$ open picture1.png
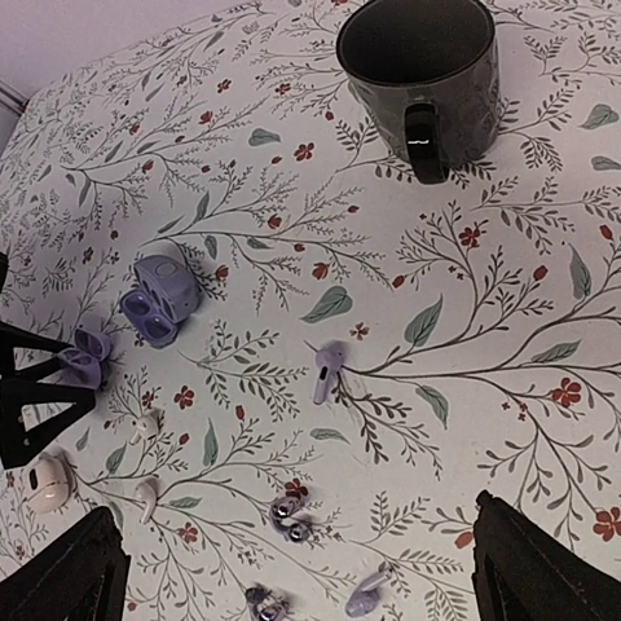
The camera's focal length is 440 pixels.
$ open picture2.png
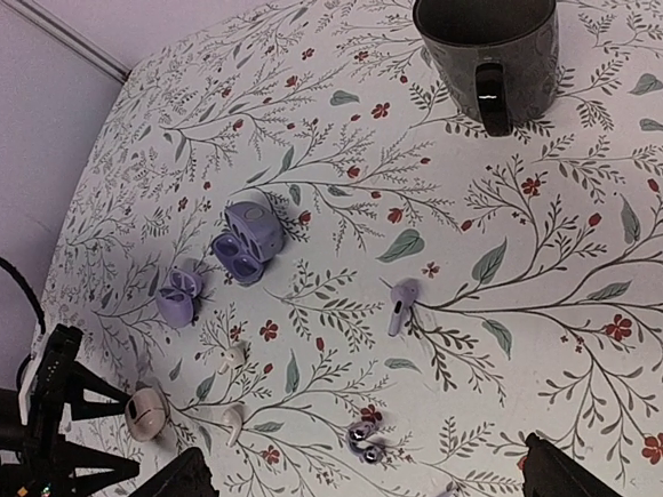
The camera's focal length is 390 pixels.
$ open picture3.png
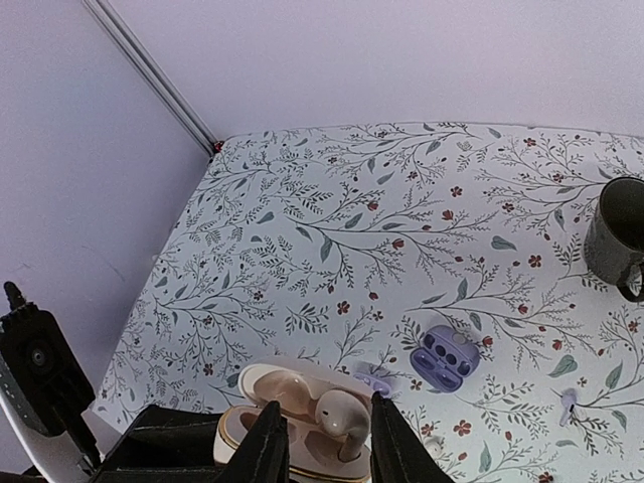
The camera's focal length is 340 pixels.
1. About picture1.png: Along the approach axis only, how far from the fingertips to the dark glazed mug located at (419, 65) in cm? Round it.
23 cm
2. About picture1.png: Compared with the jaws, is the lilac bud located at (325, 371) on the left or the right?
Right
